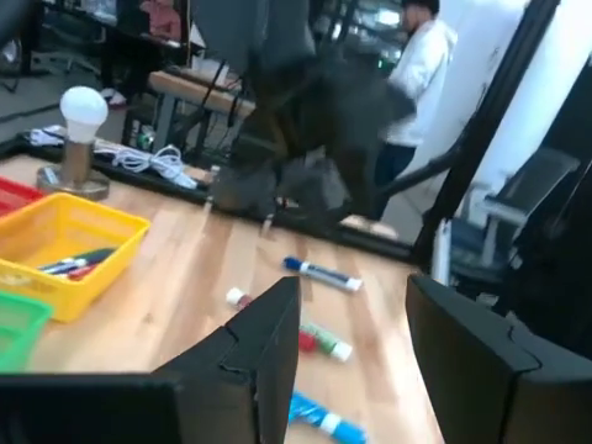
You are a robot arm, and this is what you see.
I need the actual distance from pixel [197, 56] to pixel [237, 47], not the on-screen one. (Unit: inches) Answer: 84.4 in
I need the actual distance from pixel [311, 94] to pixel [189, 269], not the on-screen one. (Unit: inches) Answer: 12.9 in
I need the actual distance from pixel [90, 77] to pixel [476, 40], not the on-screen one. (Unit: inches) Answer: 157.3 in
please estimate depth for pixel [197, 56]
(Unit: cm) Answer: 216.9 cm
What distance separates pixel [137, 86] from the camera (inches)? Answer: 151.4 in
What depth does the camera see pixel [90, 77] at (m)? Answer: 4.251 m
